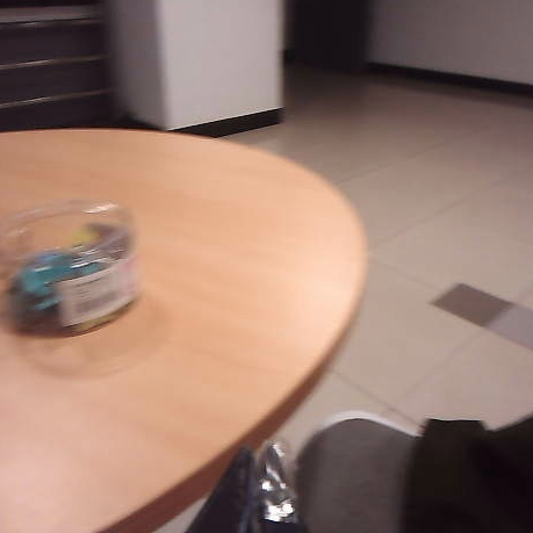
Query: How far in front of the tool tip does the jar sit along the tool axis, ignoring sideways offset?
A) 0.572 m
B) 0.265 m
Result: B) 0.265 m
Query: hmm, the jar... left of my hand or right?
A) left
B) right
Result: A) left
